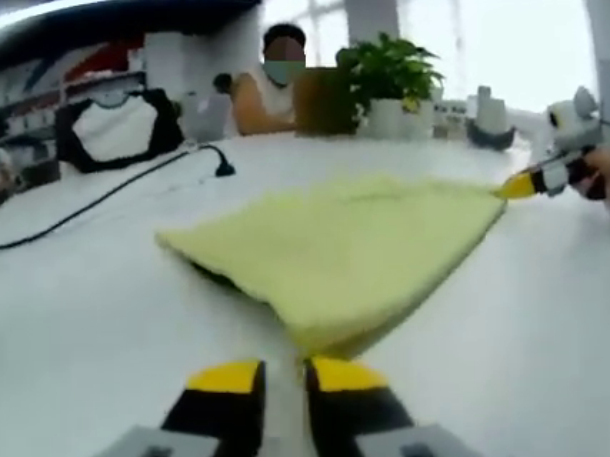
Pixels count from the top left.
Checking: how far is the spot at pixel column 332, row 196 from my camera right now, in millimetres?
352 millimetres.
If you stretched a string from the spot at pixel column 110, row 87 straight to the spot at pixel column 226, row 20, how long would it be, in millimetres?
2327 millimetres.
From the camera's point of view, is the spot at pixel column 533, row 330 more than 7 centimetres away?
Yes.
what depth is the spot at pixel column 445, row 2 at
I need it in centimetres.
178.8 centimetres.
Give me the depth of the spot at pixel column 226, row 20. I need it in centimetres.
423.2 centimetres.
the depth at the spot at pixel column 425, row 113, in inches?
36.0 inches.
